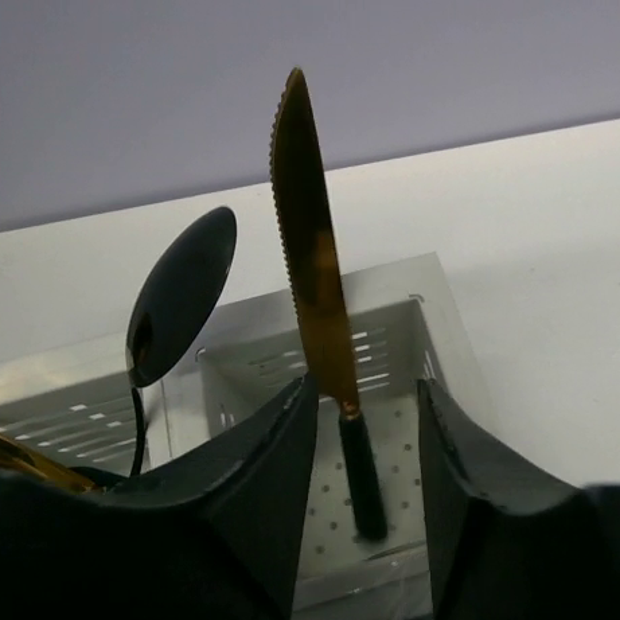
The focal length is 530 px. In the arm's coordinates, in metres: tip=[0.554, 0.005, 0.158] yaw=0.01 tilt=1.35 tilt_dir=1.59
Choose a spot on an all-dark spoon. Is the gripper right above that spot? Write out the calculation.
All-dark spoon: at (180, 289)
Going straight down, the gripper lands at: (387, 474)
Gap right in the image ≈ -0.044 m
Gap up in the image ≈ 0.013 m
Image right, in the arm's axes = (cos(yaw), sin(yaw)) = (cos(0.01), sin(0.01)) = (1.000, 0.010)
Image up, in the arm's axes = (-sin(yaw), cos(yaw)) = (-0.010, 1.000)
Move = gap right × image right + gap up × image up = -0.044 × (1.000, 0.010) + 0.013 × (-0.010, 1.000) = (-0.044, 0.013) m
Goal = tip + move = (0.554, 0.005) + (-0.044, 0.013) = (0.510, 0.018) m
Length of the move = √((-0.044)² + 0.013²) = 0.046 m
Lined up (within 0.02 m)? 0.046 ≥ 0.02, so no
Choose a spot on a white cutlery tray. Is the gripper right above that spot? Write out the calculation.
White cutlery tray: at (396, 336)
Going straight down, the gripper lands at: (387, 474)
Gap right in the image ≈ 0.007 m
Gap up in the image ≈ 0.032 m
Image right, in the arm's axes = (cos(yaw), sin(yaw)) = (cos(0.01), sin(0.01)) = (1.000, 0.010)
Image up, in the arm's axes = (-sin(yaw), cos(yaw)) = (-0.010, 1.000)
Move = gap right × image right + gap up × image up = 0.007 × (1.000, 0.010) + 0.032 × (-0.010, 1.000) = (0.007, 0.032) m
Goal = tip + move = (0.554, 0.005) + (0.007, 0.032) = (0.561, 0.037) m
Length of the move = √(0.007² + 0.032²) = 0.033 m
Lined up (within 0.02 m)? 0.033 ≥ 0.02, so no
